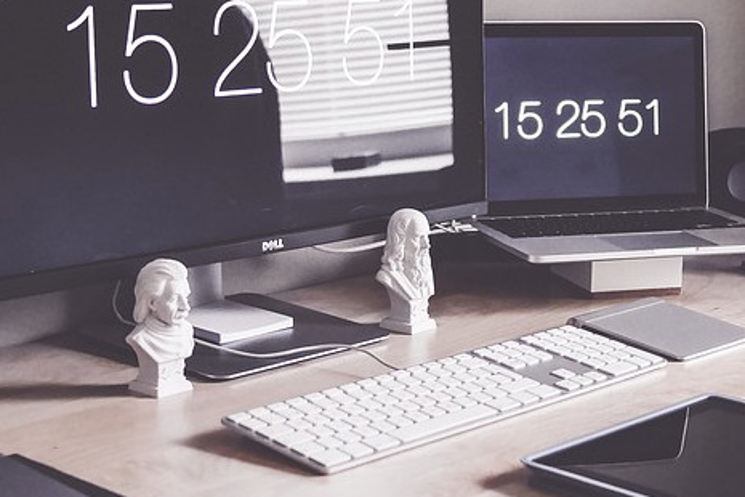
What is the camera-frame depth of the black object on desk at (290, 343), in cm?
150.1
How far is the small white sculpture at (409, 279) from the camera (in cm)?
157.0
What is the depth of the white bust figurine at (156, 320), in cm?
132.8
